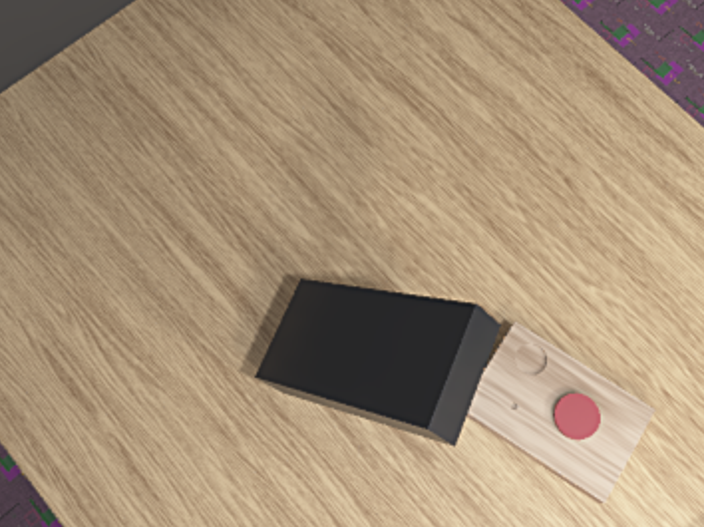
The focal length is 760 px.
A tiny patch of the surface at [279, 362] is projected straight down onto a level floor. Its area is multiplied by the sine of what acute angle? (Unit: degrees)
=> 49°
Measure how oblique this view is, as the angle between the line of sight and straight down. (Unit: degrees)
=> 18°
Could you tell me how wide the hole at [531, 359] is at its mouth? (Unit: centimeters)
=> 4 centimetres
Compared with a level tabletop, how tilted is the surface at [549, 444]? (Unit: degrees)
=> 0°
